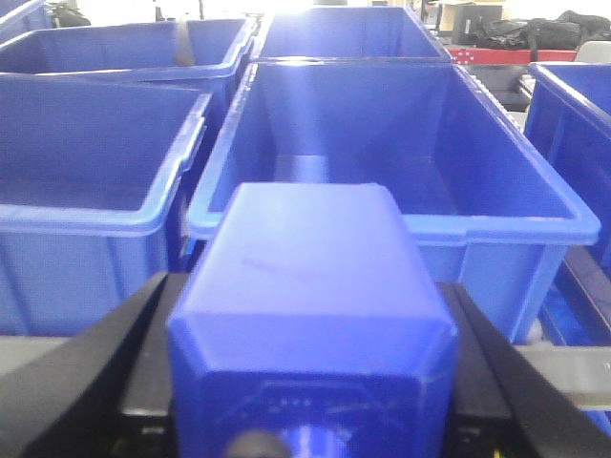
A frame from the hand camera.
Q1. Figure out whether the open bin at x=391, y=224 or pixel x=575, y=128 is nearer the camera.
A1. the open bin at x=391, y=224

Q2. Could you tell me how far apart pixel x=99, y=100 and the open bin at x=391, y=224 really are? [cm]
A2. 65.9 cm

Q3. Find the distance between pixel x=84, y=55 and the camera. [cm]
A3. 96.3 cm

